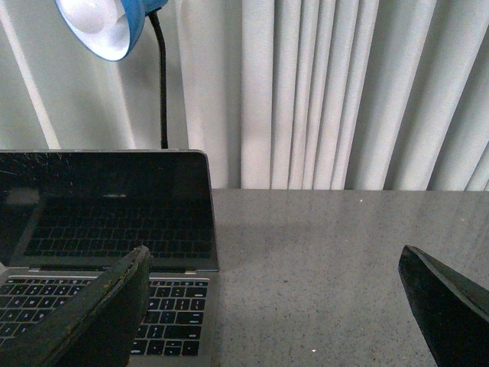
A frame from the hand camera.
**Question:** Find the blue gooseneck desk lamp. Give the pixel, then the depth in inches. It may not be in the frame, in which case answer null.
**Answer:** x=107, y=27, 13.8in

